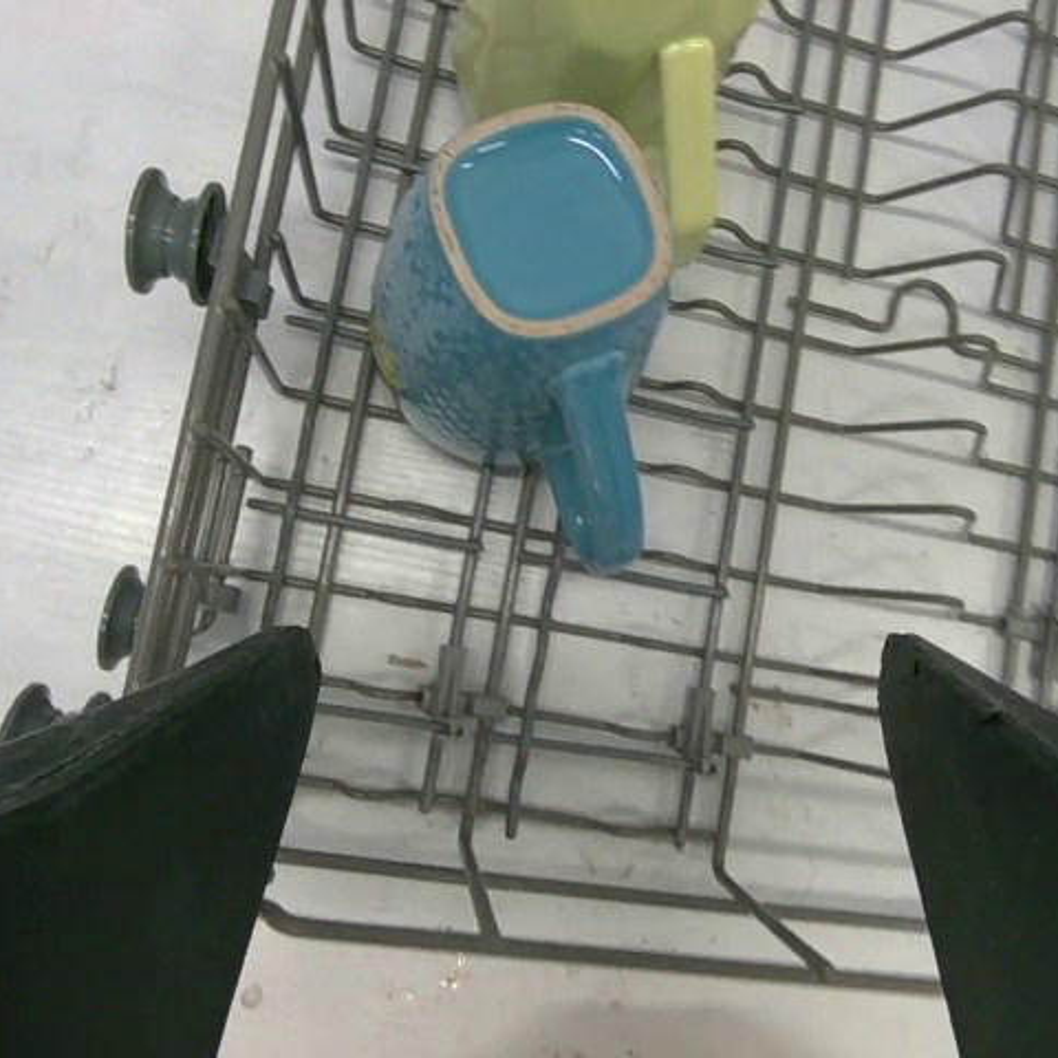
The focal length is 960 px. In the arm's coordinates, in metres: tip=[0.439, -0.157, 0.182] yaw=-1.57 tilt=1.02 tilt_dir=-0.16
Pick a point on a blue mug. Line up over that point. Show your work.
Blue mug: at (525, 263)
Spot straight below the gripper: (485, 649)
Gap right in the image ≈ -0.005 m (measured parallel to the ground, though from here the point appears right of the landing spot)
Gap up in the image ≈ 0.082 m
Image right, in the arm's axes = (cos(yaw), sin(yaw)) = (cos(-1.57), sin(-1.57)) = (0.001, -1.000)
Image up, in the arm's axes = (-sin(yaw), cos(yaw)) = (1.000, 0.001)
Move = gap right × image right + gap up × image up = -0.005 × (0.001, -1.000) + 0.082 × (1.000, 0.001) = (0.082, 0.005) m
Goal = tip + move = (0.439, -0.157) + (0.082, 0.005) = (0.521, -0.152) m
Length of the move = √(0.082² + 0.005²) = 0.082 m
Lined up to begin with (within 0.02 m)? 0.082 ≥ 0.02, so no
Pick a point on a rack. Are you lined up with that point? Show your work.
Rack: at (1032, 177)
Spot straight below the gripper: (485, 649)
Gap right in the image ≈ 0.203 m
Gap up in the image ≈ 0.182 m
Image right, in the arm's axes = (cos(yaw), sin(yaw)) = (cos(-1.57), sin(-1.57)) = (0.001, -1.000)
Image up, in the arm's axes = (-sin(yaw), cos(yaw)) = (1.000, 0.001)
Move = gap right × image right + gap up × image up = 0.203 × (0.001, -1.000) + 0.182 × (1.000, 0.001) = (0.182, -0.203) m
Goal = tip + move = (0.439, -0.157) + (0.182, -0.203) = (0.621, -0.360) m
Length of the move = √(0.182² + (-0.203)²) = 0.273 m
Lined up (within 0.02 m)? 0.273 ≥ 0.02, so no
